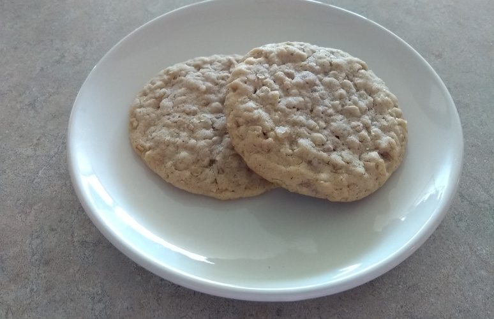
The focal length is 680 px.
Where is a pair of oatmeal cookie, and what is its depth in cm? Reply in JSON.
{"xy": [271, 124], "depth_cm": 29.7}
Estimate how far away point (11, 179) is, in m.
0.337
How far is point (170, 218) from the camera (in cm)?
30.0
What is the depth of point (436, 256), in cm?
31.7
